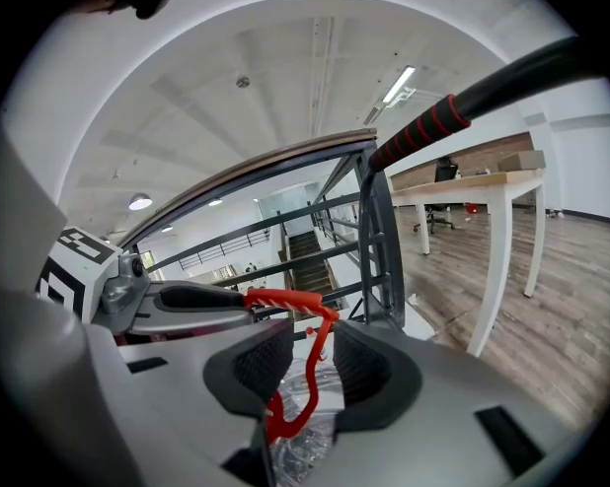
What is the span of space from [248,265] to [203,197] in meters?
7.244

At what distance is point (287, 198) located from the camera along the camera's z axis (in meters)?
7.246

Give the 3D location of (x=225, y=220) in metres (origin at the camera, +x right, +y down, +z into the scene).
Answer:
(-3.960, -1.174, 6.922)

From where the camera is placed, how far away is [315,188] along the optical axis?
7252 mm

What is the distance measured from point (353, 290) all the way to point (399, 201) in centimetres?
51.6

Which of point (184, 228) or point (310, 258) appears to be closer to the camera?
point (310, 258)

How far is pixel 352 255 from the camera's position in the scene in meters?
1.474

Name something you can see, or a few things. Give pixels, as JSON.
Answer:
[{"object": "red handle", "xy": [286, 300]}]

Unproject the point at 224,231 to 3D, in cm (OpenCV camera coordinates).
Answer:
(-405.6, -64.1, 701.3)

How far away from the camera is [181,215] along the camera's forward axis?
54.7 cm

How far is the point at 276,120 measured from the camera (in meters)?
3.578

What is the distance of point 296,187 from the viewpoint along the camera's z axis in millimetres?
7165

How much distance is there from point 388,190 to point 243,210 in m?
7.456

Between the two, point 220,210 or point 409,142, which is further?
point 220,210

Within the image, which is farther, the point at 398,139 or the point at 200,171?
the point at 200,171

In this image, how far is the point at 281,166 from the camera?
0.502 meters

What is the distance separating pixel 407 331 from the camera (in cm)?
58.6

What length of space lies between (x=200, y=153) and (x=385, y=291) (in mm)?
5731
